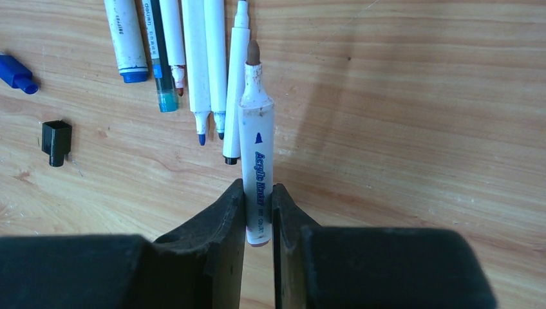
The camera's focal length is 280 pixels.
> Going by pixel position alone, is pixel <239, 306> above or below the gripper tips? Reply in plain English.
In the picture, pixel <239, 306> is below the gripper tips.
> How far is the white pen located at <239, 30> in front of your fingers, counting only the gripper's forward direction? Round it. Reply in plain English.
0.05 meters more.
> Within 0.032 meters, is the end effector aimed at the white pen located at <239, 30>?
no
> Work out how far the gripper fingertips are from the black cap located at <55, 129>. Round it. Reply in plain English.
Around 0.15 meters to the black cap located at <55, 129>.
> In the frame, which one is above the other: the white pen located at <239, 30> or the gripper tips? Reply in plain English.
In the frame, the white pen located at <239, 30> is above the gripper tips.
